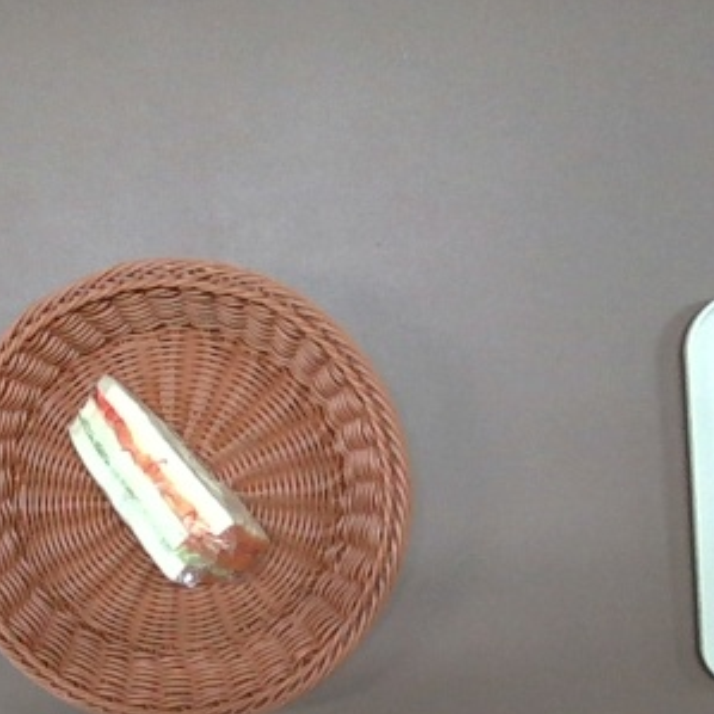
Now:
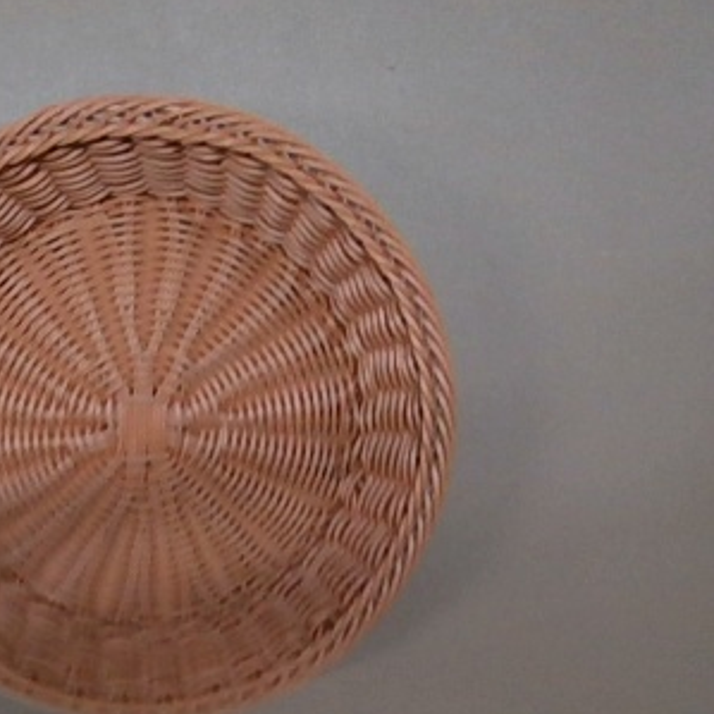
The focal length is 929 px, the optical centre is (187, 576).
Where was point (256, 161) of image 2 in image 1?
[267, 308]
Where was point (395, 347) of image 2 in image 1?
[368, 449]
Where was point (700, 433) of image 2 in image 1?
[620, 532]
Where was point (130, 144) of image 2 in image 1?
[177, 292]
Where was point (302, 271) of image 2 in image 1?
[302, 387]
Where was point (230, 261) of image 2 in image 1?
[248, 377]
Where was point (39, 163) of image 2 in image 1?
[111, 301]
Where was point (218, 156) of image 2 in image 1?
[240, 303]
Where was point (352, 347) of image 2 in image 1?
[338, 447]
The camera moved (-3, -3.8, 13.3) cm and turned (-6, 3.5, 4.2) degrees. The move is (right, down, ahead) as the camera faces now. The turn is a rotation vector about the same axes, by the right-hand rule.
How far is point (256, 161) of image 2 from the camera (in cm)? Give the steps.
Match in image 1: (267, 308)
Lens distortion: small
With the camera's turn undone = (267, 308) rotated by (6, -3.5, -4.2) degrees = (188, 197)
Parallax in x = 188 - 256 = -68 px
Pixels from centre = 188 - 187 = 1 px
Depth = (focal length * move right - pixels from centre * move ahead) / parallax = (929 * (-3) - 1 * 13.3) / (-68) = (-2787 - 13.3) / (-68) = -2800.3 / (-68) = 41.2 cm
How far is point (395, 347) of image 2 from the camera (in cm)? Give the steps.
Match in image 1: (368, 449)
Lens distortion: small
With the camera's turn undone = (368, 449) rotated by (6, -3.5, -4.2) degrees = (299, 339)
Parallax in x = 299 - 395 = -96 px
Pixels from centre = 299 - 187 = 112 px
Depth = (focal length * move right - pixels from centre * move ahead) / parallax = (929 * (-3) - 112 * 13.3) / (-96) = (-2787 - 1489.6) / (-96) = -4276.6 / (-96) = 44.5 cm
